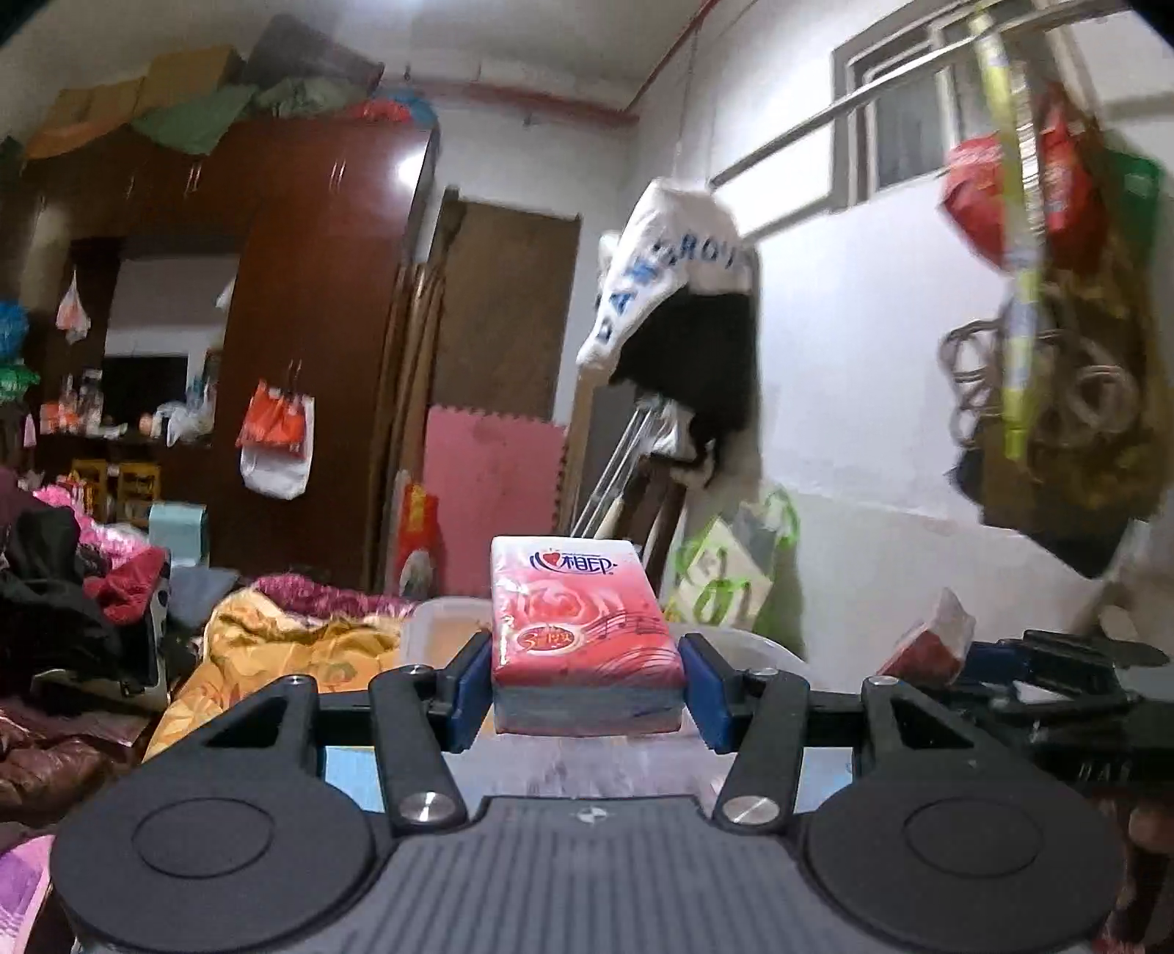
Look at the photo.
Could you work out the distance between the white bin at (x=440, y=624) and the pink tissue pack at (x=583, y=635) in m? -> I get 0.250 m.
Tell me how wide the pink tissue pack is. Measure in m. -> Approximately 0.048 m.
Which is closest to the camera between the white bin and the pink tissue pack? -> That's the pink tissue pack.
